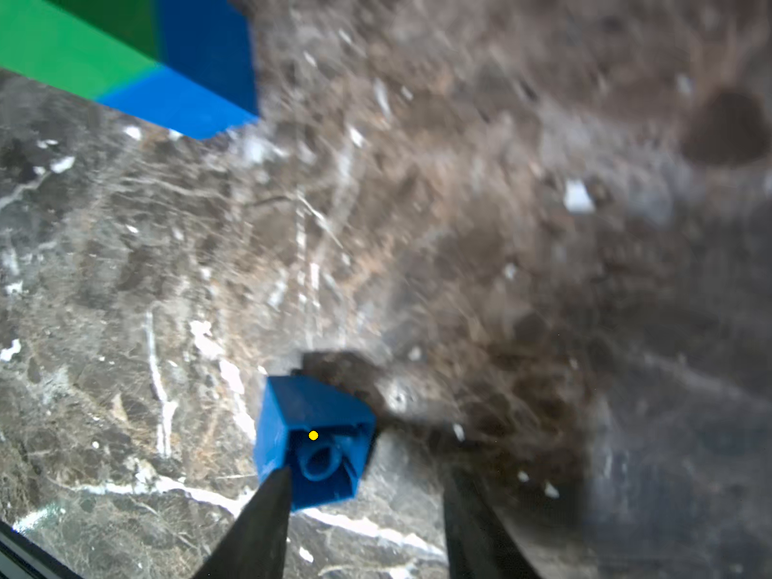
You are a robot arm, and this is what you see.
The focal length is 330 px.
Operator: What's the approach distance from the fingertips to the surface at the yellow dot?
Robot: 15 mm
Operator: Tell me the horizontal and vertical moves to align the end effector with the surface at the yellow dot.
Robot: 16 mm to the left and 1 mm up
